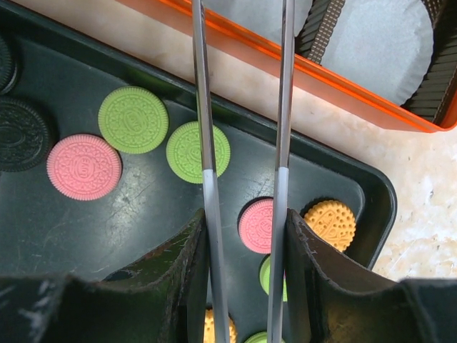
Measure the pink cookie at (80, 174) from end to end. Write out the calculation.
Actual size ~ 4.4 cm
Endpoints: (69, 197), (98, 138)
Size in the image = sqrt((98 - 69)**2 + (197 - 138)**2) = 66 px
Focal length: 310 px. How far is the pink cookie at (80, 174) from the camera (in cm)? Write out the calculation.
Depth = focal length * actual size / size in the image = 310 * 4.4 / 66 = 20.7 cm
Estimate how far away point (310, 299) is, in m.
0.077
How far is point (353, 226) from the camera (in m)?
0.256
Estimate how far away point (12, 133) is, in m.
0.186
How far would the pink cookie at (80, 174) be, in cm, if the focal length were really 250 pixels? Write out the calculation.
Depth = focal length * actual size / size in the image = 250 * 4.4 / 66 = 16.7 cm
